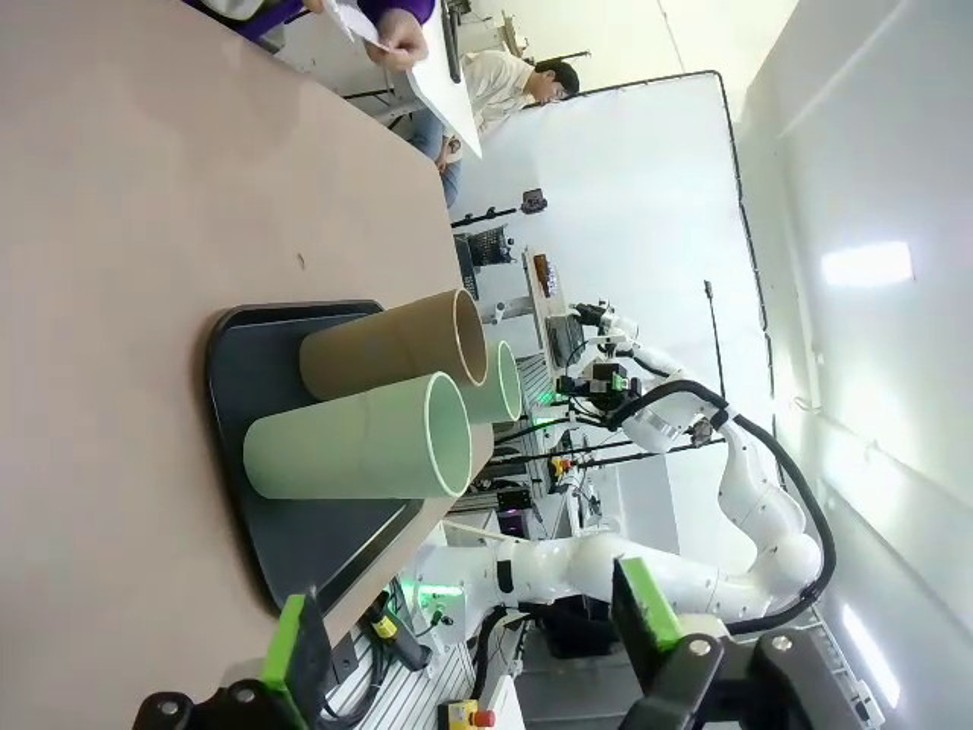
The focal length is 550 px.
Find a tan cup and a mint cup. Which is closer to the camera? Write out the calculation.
Tan cup: at (431, 335), depth: about 43.2 cm
Mint cup: at (393, 441), depth: about 34.0 cm
Compare the depths: 34.0 < 43.2
Closer: mint cup
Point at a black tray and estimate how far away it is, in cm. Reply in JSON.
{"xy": [309, 543], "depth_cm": 44.4}
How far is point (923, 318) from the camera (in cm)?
217.9
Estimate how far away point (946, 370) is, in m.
2.032
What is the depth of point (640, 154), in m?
3.022
